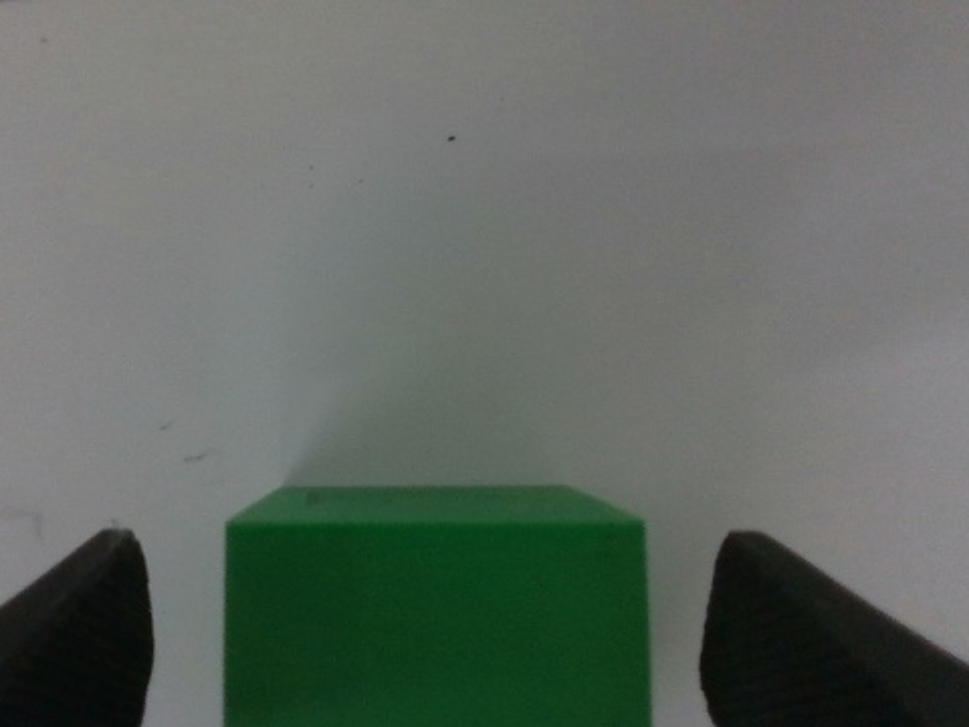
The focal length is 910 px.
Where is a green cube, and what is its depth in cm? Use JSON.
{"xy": [439, 604], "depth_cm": 12.0}
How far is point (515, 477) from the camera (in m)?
0.172
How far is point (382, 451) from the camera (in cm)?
17.3
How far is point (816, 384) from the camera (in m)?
0.173
